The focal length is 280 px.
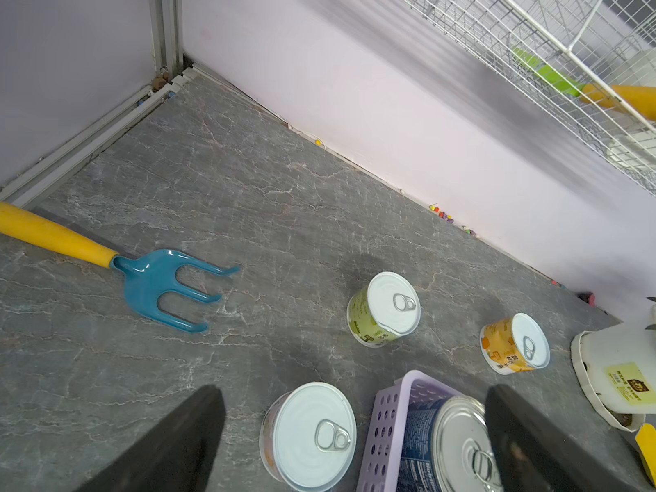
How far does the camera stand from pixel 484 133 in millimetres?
448

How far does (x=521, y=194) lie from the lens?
19.79 inches

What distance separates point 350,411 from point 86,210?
1.114ft

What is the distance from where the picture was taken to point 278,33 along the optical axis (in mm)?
433

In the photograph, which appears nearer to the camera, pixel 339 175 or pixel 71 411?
pixel 71 411

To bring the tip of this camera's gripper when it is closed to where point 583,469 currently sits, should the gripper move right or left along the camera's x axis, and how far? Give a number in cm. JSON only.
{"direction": "right", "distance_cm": 4.5}

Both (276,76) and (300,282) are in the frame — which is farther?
(276,76)

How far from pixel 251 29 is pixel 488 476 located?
60.1 cm

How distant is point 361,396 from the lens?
1.082 feet

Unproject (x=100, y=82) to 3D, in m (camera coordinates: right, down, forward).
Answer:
(-0.308, -0.209, 0.401)

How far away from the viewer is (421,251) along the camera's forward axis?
0.479 metres

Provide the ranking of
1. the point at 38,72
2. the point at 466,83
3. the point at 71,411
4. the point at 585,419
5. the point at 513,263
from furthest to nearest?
the point at 513,263
the point at 585,419
the point at 466,83
the point at 38,72
the point at 71,411

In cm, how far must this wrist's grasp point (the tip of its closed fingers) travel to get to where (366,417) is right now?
26.7

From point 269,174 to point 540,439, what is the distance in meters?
0.424

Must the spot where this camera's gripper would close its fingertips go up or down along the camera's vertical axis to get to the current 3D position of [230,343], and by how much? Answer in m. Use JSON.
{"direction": "down", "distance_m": 0.049}

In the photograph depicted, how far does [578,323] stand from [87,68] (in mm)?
945

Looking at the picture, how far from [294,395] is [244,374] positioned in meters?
0.077

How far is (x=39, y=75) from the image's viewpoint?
1.070 feet

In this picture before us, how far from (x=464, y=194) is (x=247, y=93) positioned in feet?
1.474

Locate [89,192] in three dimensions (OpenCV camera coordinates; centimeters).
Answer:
(-26.4, -5.7, 33.0)

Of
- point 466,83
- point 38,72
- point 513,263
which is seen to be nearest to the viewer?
point 38,72

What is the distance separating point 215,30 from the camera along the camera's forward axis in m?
0.455

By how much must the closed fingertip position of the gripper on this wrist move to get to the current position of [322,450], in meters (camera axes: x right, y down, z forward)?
(-0.012, 0.114, 0.143)

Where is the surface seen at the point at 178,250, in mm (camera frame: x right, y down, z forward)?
(-170, 4, 334)

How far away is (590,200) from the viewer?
18.63 inches

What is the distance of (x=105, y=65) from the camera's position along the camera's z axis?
396mm

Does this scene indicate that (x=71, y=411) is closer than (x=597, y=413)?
Yes
